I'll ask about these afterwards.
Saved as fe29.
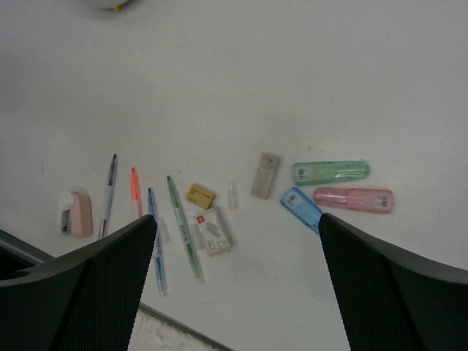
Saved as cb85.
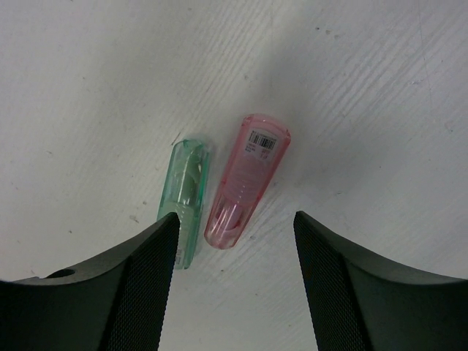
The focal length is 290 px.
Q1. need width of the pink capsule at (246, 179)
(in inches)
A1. 1.0 inches, roughly.

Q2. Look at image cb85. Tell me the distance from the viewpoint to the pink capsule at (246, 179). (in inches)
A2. Somewhere near 6.0 inches.

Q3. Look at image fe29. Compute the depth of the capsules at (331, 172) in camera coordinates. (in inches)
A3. About 12.8 inches from the camera.

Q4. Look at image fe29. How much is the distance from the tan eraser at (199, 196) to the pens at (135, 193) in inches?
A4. About 3.9 inches apart.

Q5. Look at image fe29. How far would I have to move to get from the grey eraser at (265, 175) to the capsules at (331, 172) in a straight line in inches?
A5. Around 3.0 inches.

